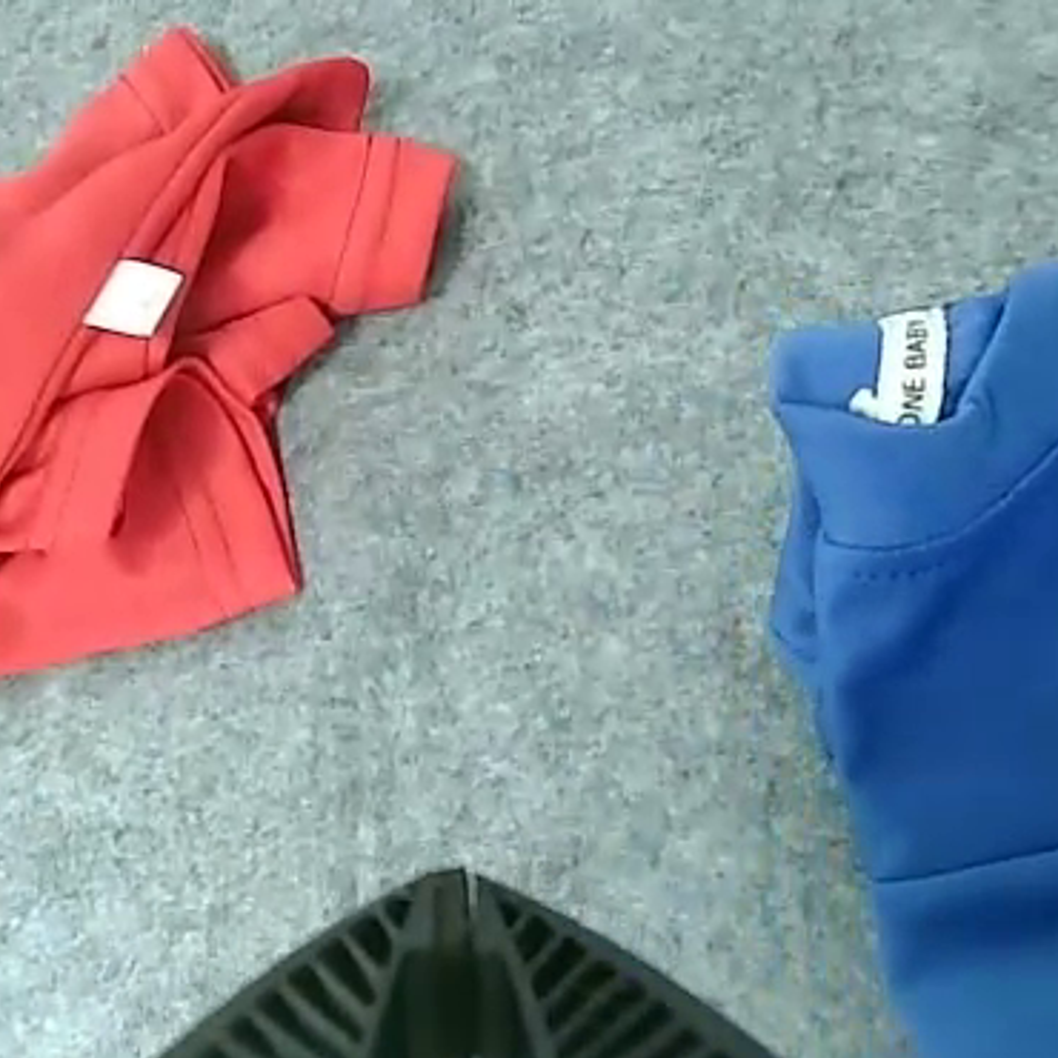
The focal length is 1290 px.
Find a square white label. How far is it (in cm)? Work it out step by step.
Location: (130, 295)
Edge pixels: (117, 333), (152, 264)
Size in the image = √((152 - 117)² + (333 - 264)²) = 77 px
True size ≈ 1.5 cm
Distance = focal length · true size / size in the image = 1290 · 1.5 / 77 = 25.1 cm
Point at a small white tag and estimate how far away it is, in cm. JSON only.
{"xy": [910, 361], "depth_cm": 19.7}
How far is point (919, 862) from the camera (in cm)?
21.5
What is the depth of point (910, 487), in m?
0.201
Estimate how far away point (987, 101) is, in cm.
25.4
